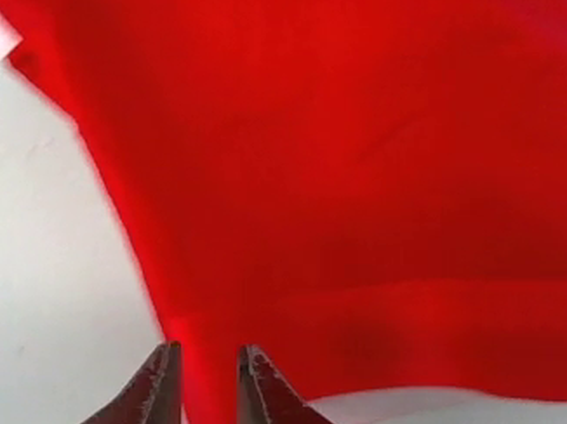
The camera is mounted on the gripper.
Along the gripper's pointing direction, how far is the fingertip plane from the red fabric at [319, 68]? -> Approximately 112mm.
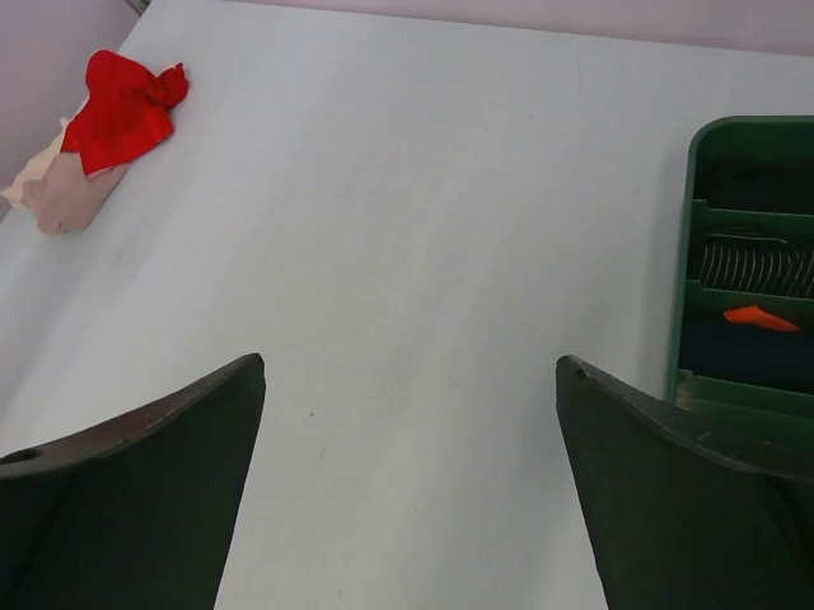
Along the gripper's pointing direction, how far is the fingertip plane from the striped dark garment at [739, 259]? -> Approximately 153mm.
